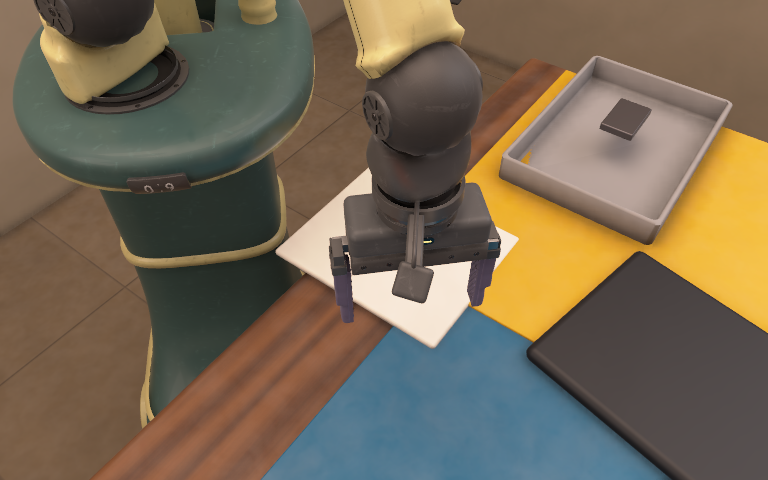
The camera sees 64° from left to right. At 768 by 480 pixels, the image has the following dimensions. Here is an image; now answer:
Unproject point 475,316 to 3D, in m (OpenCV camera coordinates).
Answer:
(0.114, 0.096, 0.773)

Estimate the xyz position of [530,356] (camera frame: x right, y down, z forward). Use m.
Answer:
(0.172, 0.136, 0.724)

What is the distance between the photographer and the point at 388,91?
37.5 cm

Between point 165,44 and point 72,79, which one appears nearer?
point 72,79

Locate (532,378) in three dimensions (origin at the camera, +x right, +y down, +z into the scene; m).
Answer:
(0.172, 0.160, 0.716)

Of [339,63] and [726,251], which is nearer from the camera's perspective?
[726,251]

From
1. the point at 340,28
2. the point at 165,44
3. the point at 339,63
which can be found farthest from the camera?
the point at 340,28

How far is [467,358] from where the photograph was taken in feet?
2.407

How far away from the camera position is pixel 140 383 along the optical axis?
1.516m

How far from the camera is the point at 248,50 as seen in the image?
752 millimetres

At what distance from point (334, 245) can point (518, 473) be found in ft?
1.081

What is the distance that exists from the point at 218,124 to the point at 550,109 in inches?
22.02

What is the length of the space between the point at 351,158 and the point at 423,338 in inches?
54.76

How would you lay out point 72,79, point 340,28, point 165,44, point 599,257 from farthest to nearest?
point 340,28, point 599,257, point 165,44, point 72,79

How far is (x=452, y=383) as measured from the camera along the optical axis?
0.712m

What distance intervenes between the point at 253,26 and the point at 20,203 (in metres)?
1.405

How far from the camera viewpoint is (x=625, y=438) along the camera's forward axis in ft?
2.168

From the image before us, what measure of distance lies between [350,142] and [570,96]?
116.0cm

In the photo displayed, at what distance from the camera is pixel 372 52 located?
37.2 centimetres

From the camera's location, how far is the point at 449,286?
2.620 feet

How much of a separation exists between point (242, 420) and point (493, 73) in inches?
78.84

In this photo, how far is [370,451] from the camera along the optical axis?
0.658 meters

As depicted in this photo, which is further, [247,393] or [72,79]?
[247,393]
